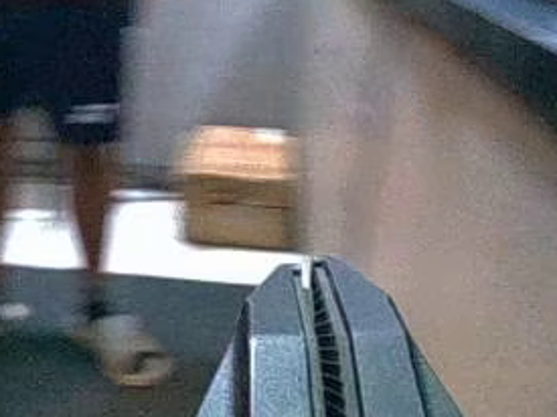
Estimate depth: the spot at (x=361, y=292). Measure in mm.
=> 98 mm.
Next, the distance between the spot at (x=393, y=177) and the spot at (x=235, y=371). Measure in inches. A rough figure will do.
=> 39 in.
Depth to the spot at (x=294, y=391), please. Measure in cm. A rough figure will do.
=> 8 cm.
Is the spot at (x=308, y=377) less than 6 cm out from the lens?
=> No.
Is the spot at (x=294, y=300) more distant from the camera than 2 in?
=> Yes.
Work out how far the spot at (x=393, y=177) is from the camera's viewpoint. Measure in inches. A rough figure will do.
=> 42 in.
